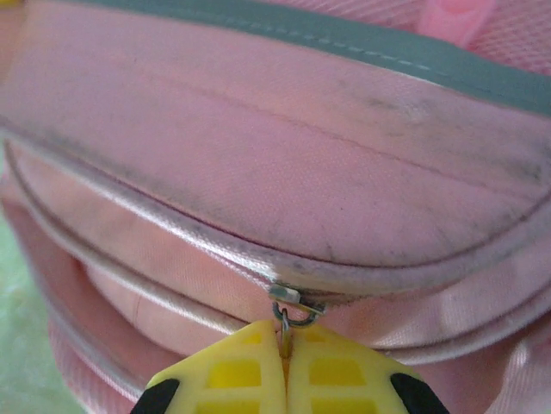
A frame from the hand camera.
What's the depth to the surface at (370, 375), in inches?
approximately 2.5 inches
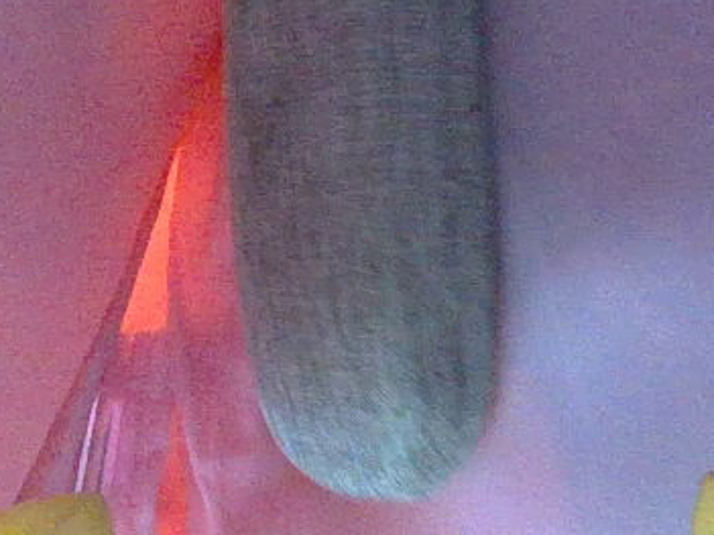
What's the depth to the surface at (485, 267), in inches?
approximately 5.0 inches
